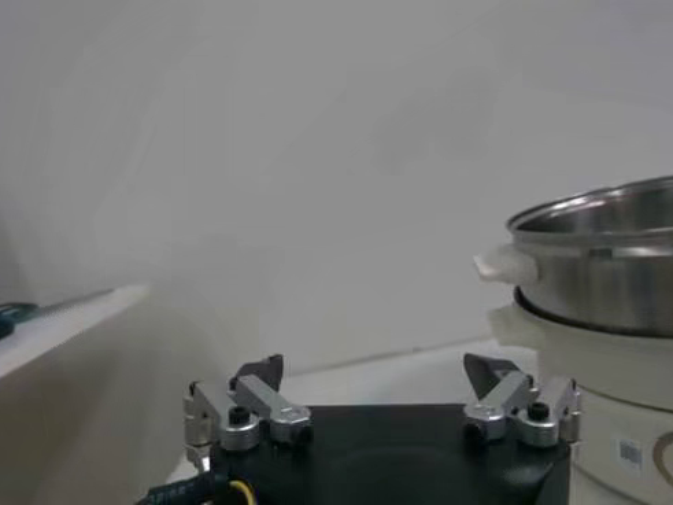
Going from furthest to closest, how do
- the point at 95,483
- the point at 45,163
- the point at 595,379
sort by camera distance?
the point at 95,483 → the point at 45,163 → the point at 595,379

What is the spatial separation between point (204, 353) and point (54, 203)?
358 millimetres

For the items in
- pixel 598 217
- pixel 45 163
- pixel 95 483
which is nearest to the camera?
pixel 598 217

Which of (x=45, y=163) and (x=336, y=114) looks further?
(x=45, y=163)

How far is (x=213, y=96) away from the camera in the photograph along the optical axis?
71.6cm

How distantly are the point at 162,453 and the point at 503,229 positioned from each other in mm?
715

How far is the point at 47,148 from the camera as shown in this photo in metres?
0.758

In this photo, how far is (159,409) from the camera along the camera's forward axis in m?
0.809

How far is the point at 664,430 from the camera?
0.301 m

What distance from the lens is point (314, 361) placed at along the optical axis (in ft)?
2.514

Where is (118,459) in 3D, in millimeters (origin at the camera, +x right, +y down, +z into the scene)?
(-402, 380, 832)

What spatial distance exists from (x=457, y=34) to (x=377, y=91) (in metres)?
0.141

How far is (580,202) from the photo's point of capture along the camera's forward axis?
502 mm

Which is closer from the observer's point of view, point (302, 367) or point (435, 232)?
point (435, 232)

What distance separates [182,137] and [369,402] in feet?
1.635

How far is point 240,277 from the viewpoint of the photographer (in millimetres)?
756

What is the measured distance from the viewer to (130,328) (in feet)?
2.591

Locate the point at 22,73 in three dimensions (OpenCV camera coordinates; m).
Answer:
(-0.509, -0.289, 0.744)

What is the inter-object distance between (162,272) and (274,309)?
0.200m

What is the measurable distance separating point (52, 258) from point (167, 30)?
428 millimetres

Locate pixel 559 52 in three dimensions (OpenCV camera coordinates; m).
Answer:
(0.327, -0.291, 0.654)

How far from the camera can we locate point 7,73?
0.746 m
